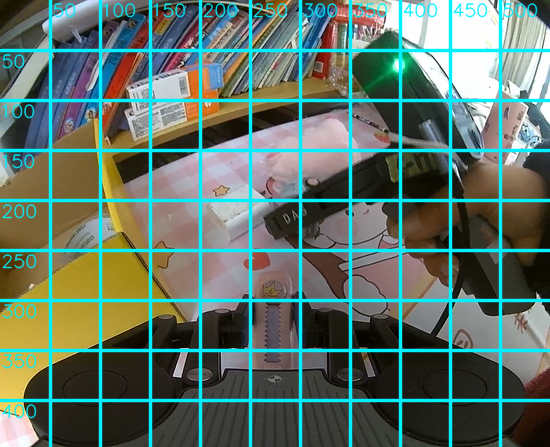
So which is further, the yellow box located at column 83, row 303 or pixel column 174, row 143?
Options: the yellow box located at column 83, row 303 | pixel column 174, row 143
pixel column 174, row 143
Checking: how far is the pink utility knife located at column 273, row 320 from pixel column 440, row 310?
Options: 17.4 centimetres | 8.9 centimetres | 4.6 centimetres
17.4 centimetres
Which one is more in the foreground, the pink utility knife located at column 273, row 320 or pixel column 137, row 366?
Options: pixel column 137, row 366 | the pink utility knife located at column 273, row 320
pixel column 137, row 366
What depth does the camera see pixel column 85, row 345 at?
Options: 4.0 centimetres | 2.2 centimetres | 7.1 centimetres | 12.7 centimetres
12.7 centimetres
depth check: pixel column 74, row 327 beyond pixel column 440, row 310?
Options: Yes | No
No
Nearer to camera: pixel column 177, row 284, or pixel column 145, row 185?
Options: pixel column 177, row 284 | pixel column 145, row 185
pixel column 177, row 284
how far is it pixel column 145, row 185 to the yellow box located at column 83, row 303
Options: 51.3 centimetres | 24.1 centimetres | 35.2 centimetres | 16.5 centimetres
24.1 centimetres
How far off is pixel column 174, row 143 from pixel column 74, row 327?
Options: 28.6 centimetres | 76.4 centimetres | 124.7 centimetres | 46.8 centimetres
46.8 centimetres
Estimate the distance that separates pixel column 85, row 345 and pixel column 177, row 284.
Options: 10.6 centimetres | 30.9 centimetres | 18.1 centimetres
10.6 centimetres
